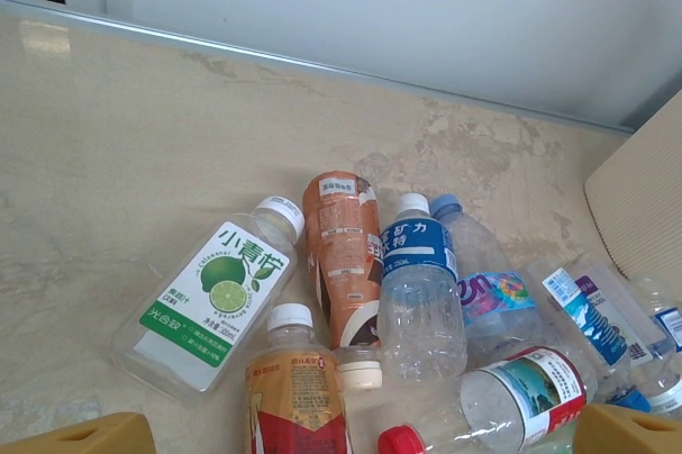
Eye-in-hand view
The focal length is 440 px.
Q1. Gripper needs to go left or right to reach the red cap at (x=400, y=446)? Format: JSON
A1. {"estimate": "right"}

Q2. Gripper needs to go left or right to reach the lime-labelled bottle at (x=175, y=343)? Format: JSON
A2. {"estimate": "left"}

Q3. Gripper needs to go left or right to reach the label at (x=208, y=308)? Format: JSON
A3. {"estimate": "left"}

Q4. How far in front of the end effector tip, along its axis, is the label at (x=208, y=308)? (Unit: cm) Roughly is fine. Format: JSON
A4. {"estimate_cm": 16}

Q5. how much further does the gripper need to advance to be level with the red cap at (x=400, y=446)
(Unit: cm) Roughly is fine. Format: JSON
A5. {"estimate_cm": 13}

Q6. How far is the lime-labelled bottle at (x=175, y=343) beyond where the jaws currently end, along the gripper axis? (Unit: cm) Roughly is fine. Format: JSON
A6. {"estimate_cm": 13}

